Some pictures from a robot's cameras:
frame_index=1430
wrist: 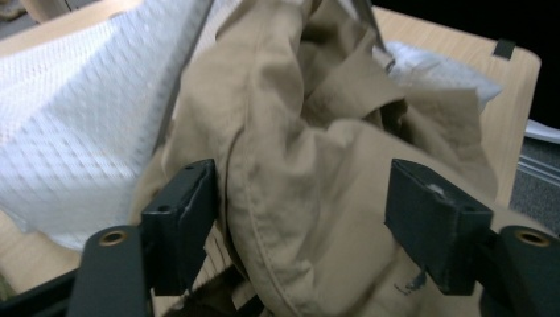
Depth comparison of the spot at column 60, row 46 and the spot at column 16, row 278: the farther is the spot at column 60, row 46.
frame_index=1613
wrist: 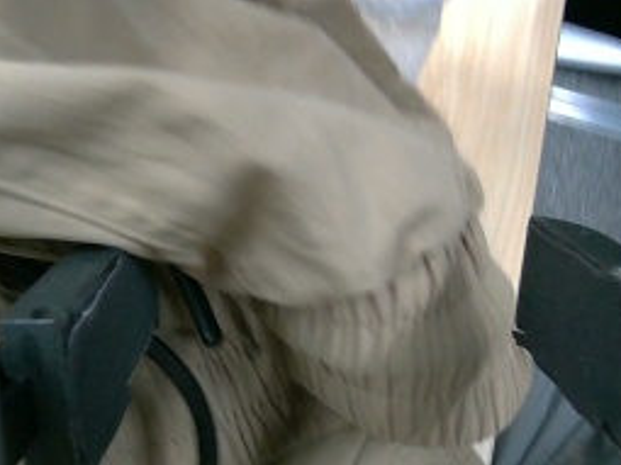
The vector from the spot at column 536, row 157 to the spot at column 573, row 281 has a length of 169 millimeters.
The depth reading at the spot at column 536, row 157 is 238 millimeters.
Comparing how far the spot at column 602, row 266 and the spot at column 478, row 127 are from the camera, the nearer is the spot at column 602, row 266.
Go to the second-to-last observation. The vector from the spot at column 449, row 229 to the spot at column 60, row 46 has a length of 466 millimeters.
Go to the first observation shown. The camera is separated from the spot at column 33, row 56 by 350 millimeters.
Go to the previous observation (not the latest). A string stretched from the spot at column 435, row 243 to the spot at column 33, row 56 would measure 465 millimeters.
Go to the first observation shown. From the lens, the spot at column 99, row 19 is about 410 millimeters away.
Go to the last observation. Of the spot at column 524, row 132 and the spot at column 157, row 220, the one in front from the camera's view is the spot at column 157, row 220.
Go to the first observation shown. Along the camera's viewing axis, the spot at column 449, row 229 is 65 millimeters out.
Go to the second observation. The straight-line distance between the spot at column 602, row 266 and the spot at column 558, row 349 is 16 millimeters.
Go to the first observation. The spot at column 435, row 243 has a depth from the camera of 69 millimeters.
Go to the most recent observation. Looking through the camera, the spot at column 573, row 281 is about 85 millimeters away.
